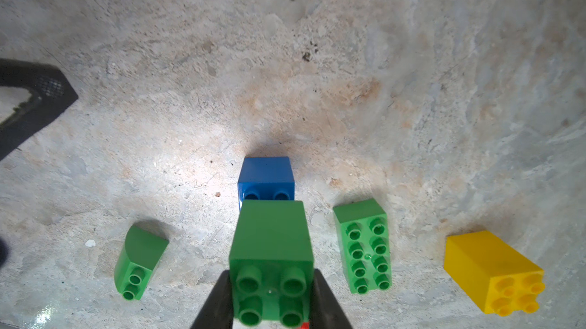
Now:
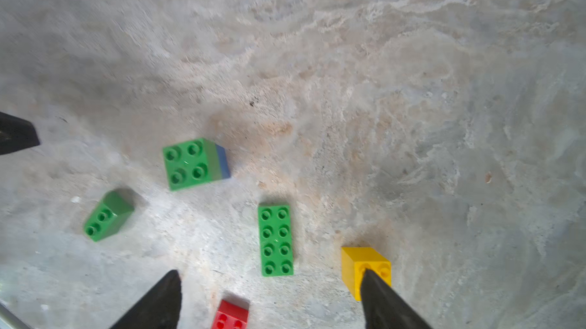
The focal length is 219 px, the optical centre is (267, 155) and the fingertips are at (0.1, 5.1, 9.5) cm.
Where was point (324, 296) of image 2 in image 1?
[419, 286]
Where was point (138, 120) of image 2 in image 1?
[125, 126]
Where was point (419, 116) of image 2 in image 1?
out of view
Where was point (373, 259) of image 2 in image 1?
[516, 269]
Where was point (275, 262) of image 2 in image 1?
[368, 277]
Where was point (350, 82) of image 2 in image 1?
out of view
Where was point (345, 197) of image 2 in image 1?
[460, 176]
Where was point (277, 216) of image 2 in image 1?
[370, 231]
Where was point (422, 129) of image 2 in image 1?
out of view
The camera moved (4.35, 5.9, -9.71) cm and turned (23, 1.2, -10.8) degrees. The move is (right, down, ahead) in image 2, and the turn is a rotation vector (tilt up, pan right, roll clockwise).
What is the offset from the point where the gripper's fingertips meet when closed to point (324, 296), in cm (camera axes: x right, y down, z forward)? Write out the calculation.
Same point in image 1: (419, 286)
Lens distortion: small
Corrected for the turn = (419, 286) rotated by (-23, -1.2, 10.8) degrees = (435, 498)
Shift in y = 498 - 296 = 202 px
Pixels from centre = 498 - 155 = 343 px
Depth = (focal length * move down - pixels from centre * move ahead) / shift = (219 * 5.9 - 343 * (-9.71)) / 202 = (1292.1 - (-3330.53)) / 202 = 4622.63 / 202 = 22.9 cm
Right of the camera ≈ 6.0 cm
Down from the camera ≈ 13.8 cm
From the fingertips = (right, down, depth) - fingertips = (6.0, 13.8, 22.9) - (0.1, 5.1, 9.5) = (5.9, 8.7, 13.4) cm
Is that point where the fingertips would close? no
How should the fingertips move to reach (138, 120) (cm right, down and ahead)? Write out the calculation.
Same point in image 1: (125, 126)
Lens distortion: small
Corrected for the turn = (125, 126) rotated by (-23, -1.2, 10.8) degrees = (118, 187)
Shift in y = 187 - 120 = 67 px
Pixels from centre = 187 - 155 = 32 px
Depth = (focal length * move down - pixels from centre * move ahead) / shift = (219 * 5.9 - 32 * (-9.71)) / 67 = (1292.1 - (-310.72)) / 67 = 1602.82 / 67 = 23.9 cm
Right of the camera ≈ -14.1 cm
Down from the camera ≈ -3.6 cm
From the fingertips = (right, down, depth) - fingertips = (-14.1, -3.6, 23.9) - (0.1, 5.1, 9.5) = (-14.2, -8.7, 14.4) cm
Is that point where the fingertips would close? no
